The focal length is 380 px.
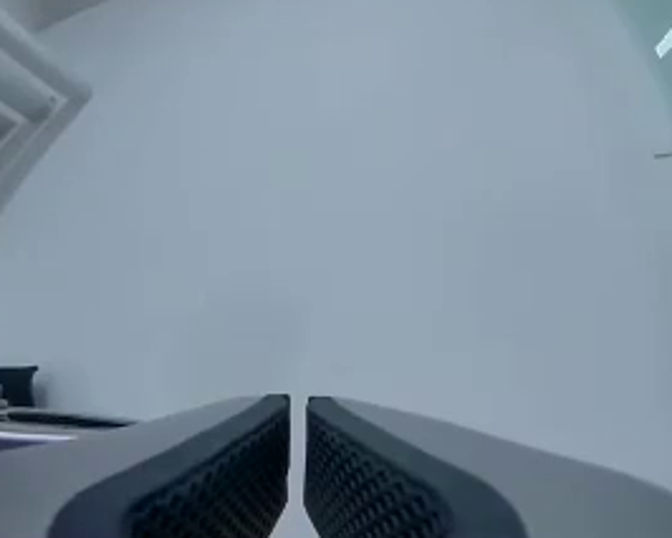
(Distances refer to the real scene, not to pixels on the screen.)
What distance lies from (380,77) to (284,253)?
23.08 inches

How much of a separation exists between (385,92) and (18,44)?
1.15 m

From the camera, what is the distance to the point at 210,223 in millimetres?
1039

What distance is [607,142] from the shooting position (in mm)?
932

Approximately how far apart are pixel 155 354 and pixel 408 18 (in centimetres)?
127.2

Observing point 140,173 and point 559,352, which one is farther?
point 140,173

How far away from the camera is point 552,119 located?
37.69 inches

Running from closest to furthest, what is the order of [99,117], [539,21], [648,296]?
[648,296]
[539,21]
[99,117]

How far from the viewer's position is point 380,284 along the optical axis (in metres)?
0.97

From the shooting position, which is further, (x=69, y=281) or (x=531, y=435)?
(x=69, y=281)

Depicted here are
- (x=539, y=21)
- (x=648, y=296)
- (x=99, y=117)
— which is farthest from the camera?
(x=99, y=117)

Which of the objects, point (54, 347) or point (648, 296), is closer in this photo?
point (648, 296)

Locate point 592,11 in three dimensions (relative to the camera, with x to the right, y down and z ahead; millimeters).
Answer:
(873, -824, 969)

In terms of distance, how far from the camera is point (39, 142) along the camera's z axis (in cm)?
115.8

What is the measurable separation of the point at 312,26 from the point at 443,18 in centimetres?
42.1

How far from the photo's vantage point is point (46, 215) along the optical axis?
1115 millimetres

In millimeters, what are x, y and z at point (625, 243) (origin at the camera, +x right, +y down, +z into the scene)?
(780, -49, 901)

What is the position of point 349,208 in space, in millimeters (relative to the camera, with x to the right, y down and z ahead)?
(38, -160, 998)

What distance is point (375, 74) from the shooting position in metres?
1.03

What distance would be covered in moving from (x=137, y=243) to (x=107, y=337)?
300 millimetres

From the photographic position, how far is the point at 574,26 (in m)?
0.97

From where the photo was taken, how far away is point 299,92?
1049 mm

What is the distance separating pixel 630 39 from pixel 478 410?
4.083 feet
